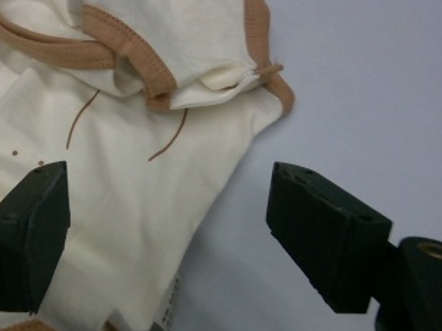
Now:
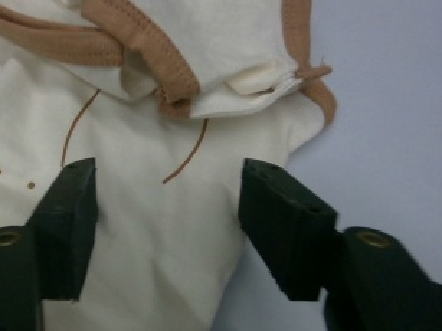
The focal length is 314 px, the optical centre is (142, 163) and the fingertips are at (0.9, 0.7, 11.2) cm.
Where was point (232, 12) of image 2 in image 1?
[204, 26]
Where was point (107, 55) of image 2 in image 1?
[102, 60]
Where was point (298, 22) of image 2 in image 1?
[258, 32]
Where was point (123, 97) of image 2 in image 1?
[116, 94]
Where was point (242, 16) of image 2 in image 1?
[212, 29]
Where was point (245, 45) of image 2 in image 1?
[214, 51]
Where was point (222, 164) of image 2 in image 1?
[198, 145]
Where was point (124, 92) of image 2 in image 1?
[117, 90]
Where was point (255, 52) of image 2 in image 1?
[222, 56]
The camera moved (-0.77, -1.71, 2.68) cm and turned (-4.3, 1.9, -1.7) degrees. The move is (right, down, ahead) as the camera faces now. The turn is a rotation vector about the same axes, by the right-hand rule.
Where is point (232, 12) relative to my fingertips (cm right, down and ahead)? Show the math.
In image 1: (204, 26)
Lens distortion: small
With the camera's turn undone = (204, 26) rotated by (4.3, -1.9, 1.7) degrees = (200, 0)
Disparity in x = 200 - 232 = -32 px
Pixels from centre = 200 - 142 = 58 px
Depth = (focal length * move right - pixels from centre * move ahead) / disparity = (314 * (-0.77) - 58 * 2.68) / (-32) = (-241.78 - 155.44) / (-32) = -397.22 / (-32) = 12.4 cm
Right of the camera = (x - centre x) * depth / focal length = (232 - 142) * 12.4 / 314 = 3.6 cm
Down from the camera = (y - centre y) * depth / focal length = (12 - 163) * 12.4 / 314 = -6.0 cm
From the fingertips = (right, down, depth) - fingertips = (3.6, -6.0, 12.4) - (0.9, 0.7, 11.2) = (2.7, -6.7, 1.2) cm
Between the fingers? no
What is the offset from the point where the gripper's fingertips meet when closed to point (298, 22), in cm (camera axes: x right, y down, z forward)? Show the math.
In image 1: (258, 32)
Lens distortion: small
With the camera's turn undone = (258, 32) rotated by (4.3, -1.9, 1.7) degrees = (254, 9)
Disparity in x = 254 - 298 = -44 px
Pixels from centre = 254 - 142 = 112 px
Depth = (focal length * move right - pixels from centre * move ahead) / disparity = (314 * (-0.77) - 112 * 2.68) / (-44) = (-241.78 - 300.16) / (-44) = -541.94 / (-44) = 12.3 cm
Right of the camera = (x - centre x) * depth / focal length = (298 - 142) * 12.3 / 314 = 6.1 cm
Down from the camera = (y - centre y) * depth / focal length = (22 - 163) * 12.3 / 314 = -5.5 cm
From the fingertips = (right, down, depth) - fingertips = (6.1, -5.5, 12.3) - (0.9, 0.7, 11.2) = (5.2, -6.2, 1.1) cm
Between the fingers? no
